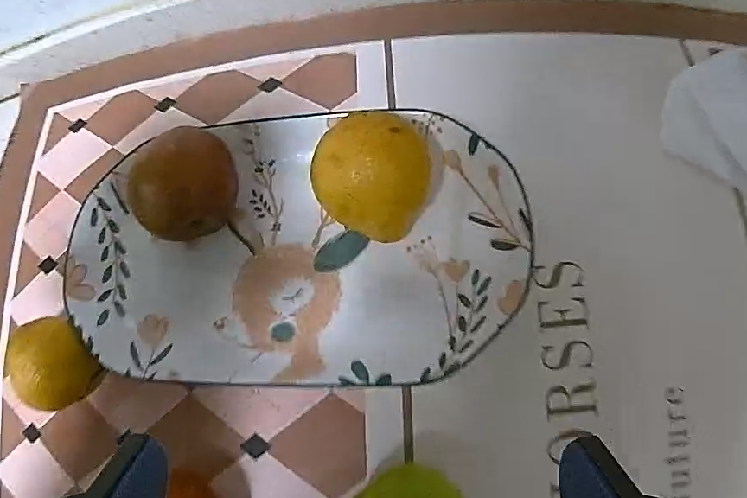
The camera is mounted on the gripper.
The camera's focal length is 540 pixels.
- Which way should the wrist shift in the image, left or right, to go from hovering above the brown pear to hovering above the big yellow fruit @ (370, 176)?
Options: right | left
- right
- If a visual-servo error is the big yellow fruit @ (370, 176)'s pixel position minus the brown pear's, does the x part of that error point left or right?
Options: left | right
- right
